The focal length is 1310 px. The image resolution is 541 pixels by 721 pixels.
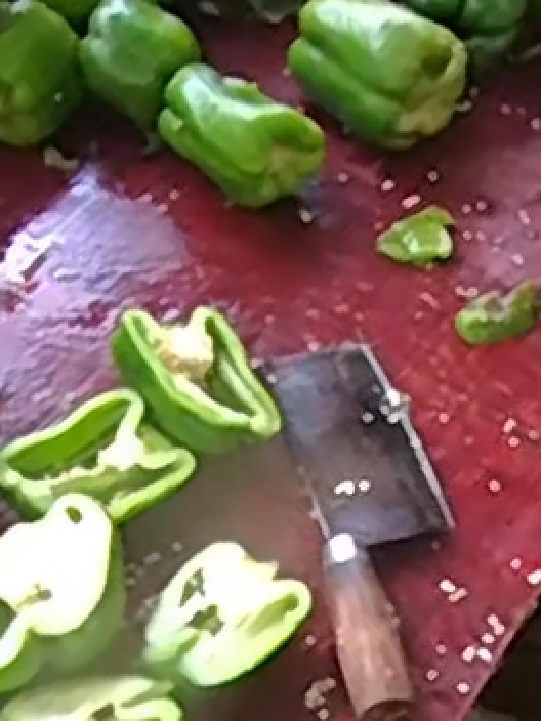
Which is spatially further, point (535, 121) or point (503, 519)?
point (535, 121)

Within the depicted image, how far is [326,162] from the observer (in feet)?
2.674

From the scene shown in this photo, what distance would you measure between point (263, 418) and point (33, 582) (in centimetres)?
14.8

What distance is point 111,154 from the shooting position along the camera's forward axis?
809 millimetres

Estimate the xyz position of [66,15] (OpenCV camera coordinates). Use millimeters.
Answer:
(-124, -210, 834)

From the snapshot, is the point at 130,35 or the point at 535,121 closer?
the point at 130,35

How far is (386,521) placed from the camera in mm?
643

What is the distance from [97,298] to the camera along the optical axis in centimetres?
75.2

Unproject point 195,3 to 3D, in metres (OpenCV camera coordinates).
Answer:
(-0.048, -0.232, 0.883)

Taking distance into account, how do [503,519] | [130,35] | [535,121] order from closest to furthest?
[503,519] < [130,35] < [535,121]

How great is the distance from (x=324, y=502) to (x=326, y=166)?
0.249 meters

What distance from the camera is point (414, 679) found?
1.983ft

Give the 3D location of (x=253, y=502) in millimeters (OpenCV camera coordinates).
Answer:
(-9, 72, 658)

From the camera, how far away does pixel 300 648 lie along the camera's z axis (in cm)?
61.5

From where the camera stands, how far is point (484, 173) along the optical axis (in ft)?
2.722

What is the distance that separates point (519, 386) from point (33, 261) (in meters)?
0.286

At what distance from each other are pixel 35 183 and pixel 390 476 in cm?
29.3

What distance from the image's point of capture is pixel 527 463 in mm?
690

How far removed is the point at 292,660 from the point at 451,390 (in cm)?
19.3

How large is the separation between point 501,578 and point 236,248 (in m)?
0.256

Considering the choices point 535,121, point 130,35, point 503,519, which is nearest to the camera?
point 503,519

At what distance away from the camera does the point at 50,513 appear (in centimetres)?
60.7
